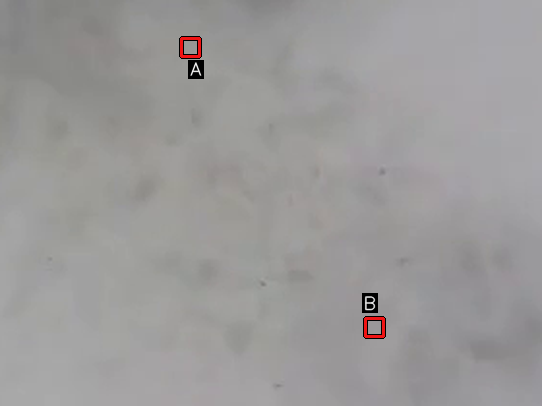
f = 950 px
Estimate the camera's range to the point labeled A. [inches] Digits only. 15.1
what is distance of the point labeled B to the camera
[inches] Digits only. 13.4
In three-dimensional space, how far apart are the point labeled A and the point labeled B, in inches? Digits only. 5.3
